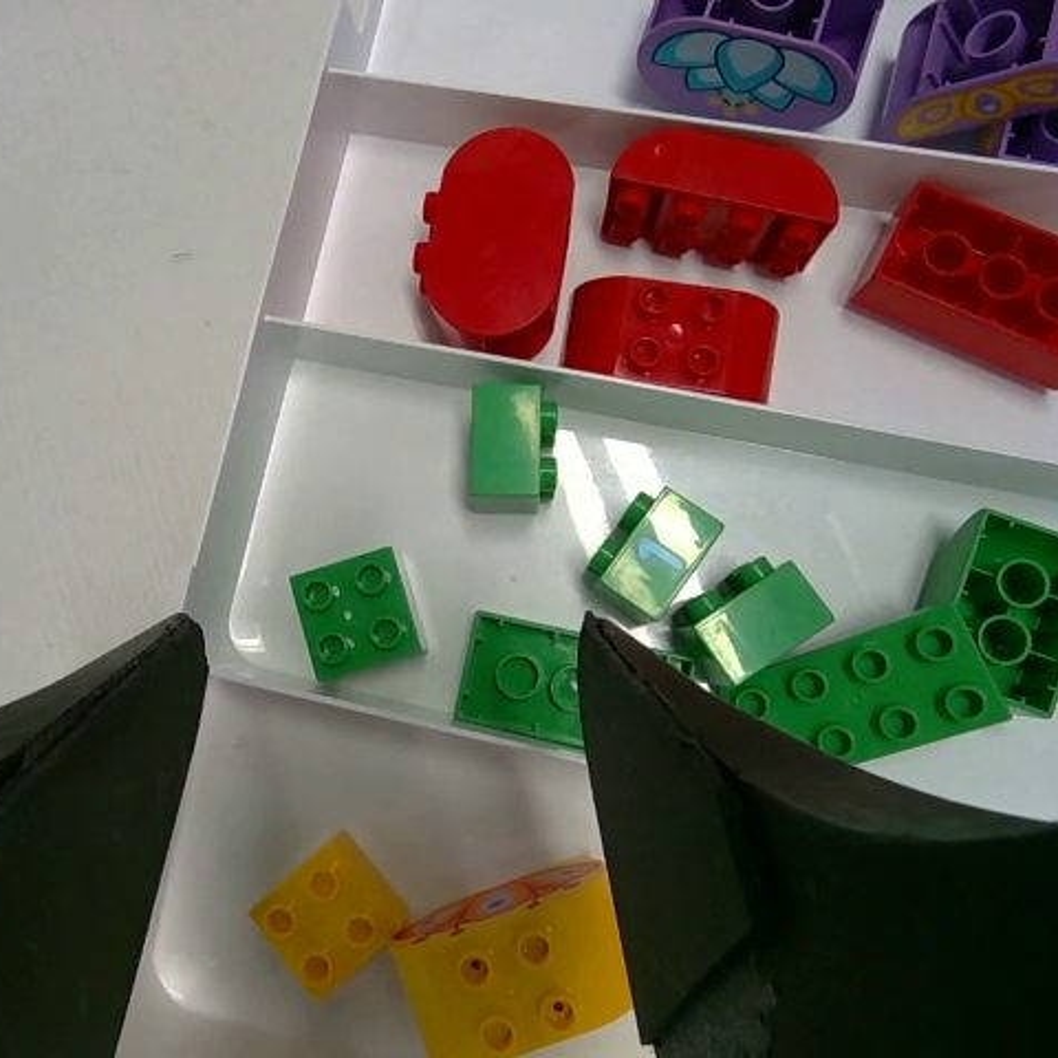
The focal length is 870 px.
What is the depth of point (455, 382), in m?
0.267
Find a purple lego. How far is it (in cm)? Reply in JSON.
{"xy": [750, 60], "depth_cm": 24.3}
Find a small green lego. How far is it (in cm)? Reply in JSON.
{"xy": [638, 571], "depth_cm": 22.9}
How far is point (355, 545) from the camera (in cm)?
27.1
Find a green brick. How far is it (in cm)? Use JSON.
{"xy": [1021, 578], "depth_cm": 23.2}
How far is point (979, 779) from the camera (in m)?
0.241
